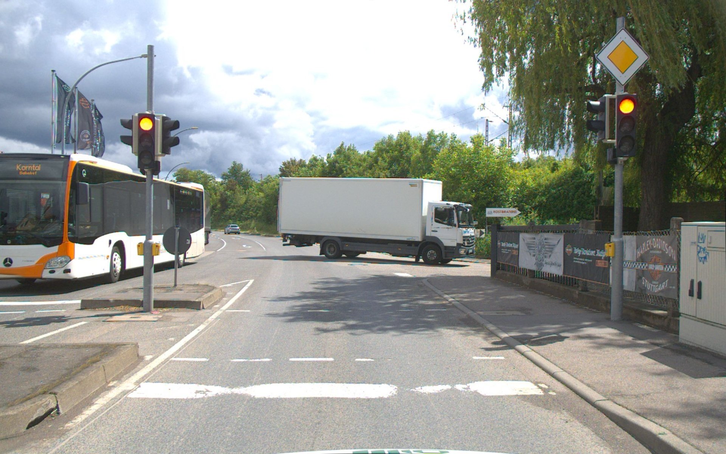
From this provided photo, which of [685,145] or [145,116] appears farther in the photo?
[685,145]

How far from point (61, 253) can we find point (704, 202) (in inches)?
743

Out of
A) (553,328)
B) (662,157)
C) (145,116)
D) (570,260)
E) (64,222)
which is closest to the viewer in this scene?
(553,328)

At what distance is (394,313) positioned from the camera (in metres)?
10.5

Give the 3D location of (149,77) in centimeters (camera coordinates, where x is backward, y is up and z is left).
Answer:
(-1012, 230, 364)

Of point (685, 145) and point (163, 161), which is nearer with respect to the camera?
point (163, 161)

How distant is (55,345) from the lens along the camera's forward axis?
21.5 feet

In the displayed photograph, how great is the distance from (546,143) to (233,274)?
1117cm

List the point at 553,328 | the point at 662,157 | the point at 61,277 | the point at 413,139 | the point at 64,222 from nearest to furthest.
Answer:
the point at 553,328 → the point at 61,277 → the point at 64,222 → the point at 662,157 → the point at 413,139

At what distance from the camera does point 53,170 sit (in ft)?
43.9

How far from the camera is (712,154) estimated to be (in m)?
21.7

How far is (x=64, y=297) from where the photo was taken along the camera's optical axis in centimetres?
1257

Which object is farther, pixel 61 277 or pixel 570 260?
pixel 61 277

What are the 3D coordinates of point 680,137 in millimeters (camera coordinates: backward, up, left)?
(-20303, 2732, -10360)

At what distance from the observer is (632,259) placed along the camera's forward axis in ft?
30.6

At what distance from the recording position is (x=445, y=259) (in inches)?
1093

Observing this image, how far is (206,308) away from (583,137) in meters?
13.3

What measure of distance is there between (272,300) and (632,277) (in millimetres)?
6679

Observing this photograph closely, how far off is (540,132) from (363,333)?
45.6 feet

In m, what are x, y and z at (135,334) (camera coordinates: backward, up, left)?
(-8.47, -1.47, 3.23)

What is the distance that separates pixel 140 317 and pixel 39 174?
5820 millimetres

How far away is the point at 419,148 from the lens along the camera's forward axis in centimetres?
4178

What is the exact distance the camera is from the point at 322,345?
768 centimetres
